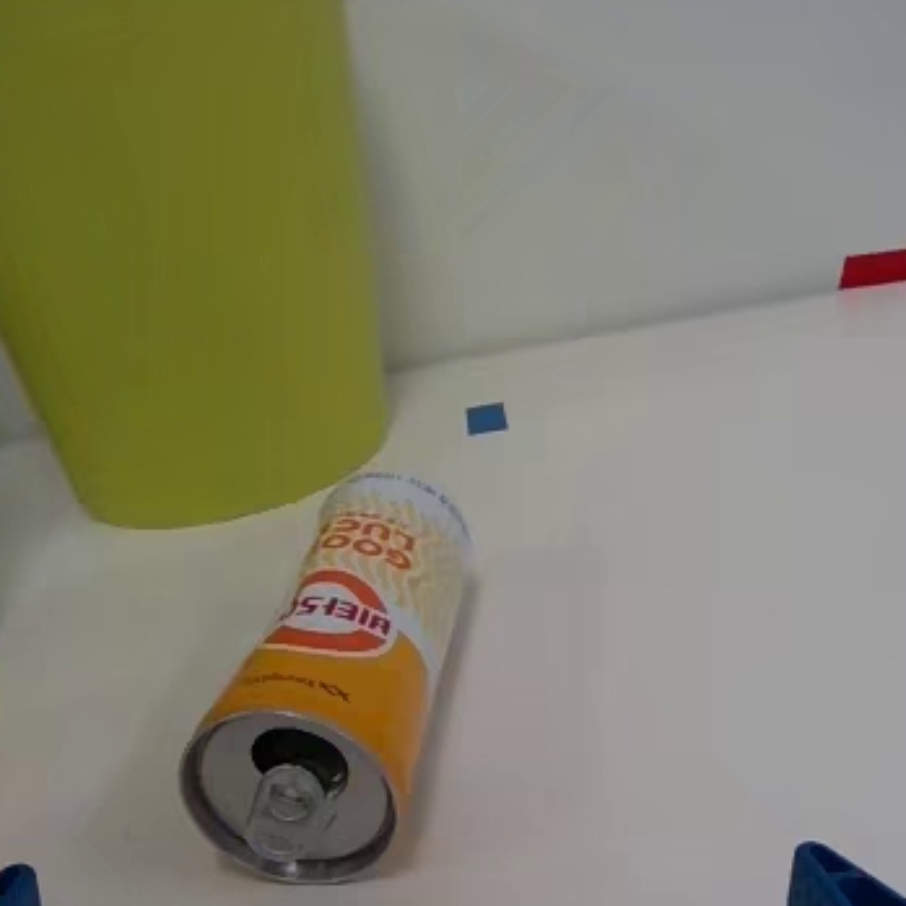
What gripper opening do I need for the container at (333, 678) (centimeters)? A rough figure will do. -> 5 cm.
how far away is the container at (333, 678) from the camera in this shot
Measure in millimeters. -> 231 mm.
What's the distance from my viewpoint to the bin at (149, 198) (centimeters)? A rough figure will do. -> 37 cm.
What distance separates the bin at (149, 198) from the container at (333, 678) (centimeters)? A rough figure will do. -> 23 cm.
